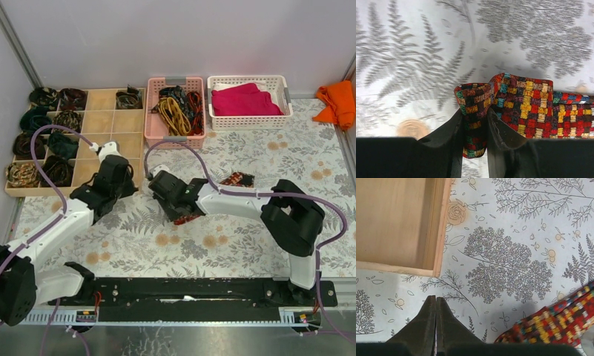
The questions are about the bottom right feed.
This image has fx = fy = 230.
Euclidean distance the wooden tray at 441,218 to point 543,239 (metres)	0.16
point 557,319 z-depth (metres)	0.31
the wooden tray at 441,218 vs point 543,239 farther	point 543,239
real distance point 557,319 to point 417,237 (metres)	0.20
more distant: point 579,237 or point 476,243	point 579,237
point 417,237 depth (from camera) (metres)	0.23
